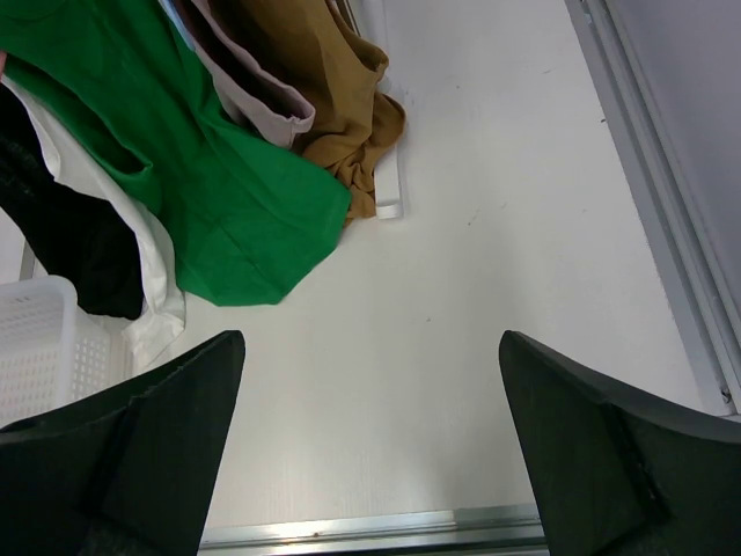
1. By how much should the gripper move forward to bring its tips level with the white garment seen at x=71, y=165?
About 0.247 m
2. right shift needed to reach the white garment?
No
